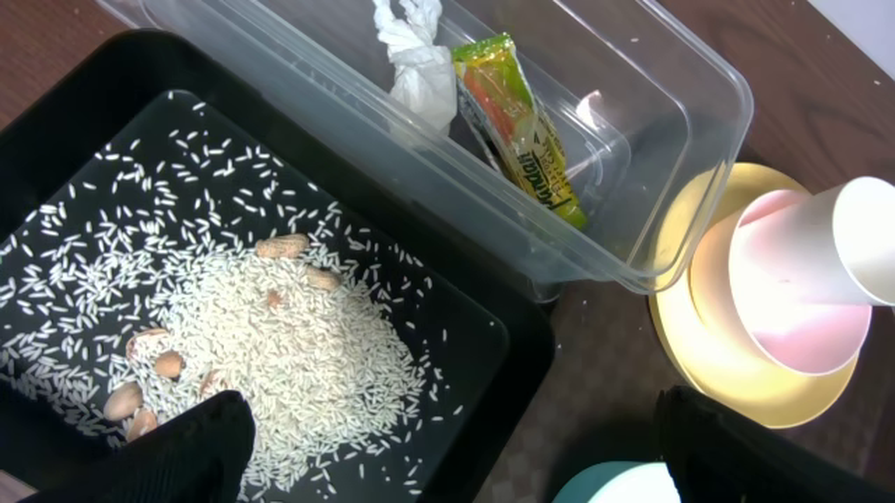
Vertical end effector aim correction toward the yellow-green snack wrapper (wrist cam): Up.
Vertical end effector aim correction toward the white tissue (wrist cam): Up.
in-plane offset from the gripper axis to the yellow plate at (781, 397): 9 in to the right and 6 in down.
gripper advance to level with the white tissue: 8 in.
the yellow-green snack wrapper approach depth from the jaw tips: 9 in.
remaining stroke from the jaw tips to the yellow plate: 7 in.
